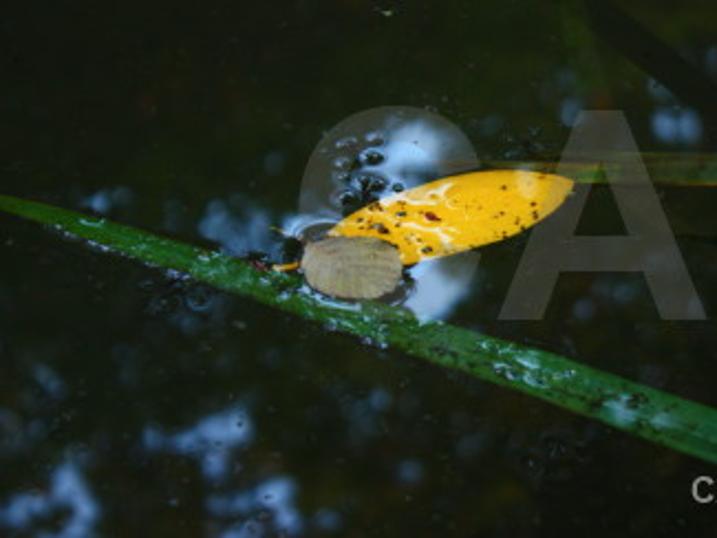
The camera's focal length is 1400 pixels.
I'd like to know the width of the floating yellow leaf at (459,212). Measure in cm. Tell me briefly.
1.8 centimeters or so.

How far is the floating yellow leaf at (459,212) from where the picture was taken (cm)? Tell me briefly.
Depth: 34.7 centimeters.

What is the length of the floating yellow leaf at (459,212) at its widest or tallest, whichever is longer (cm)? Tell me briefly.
About 6.0 centimeters.

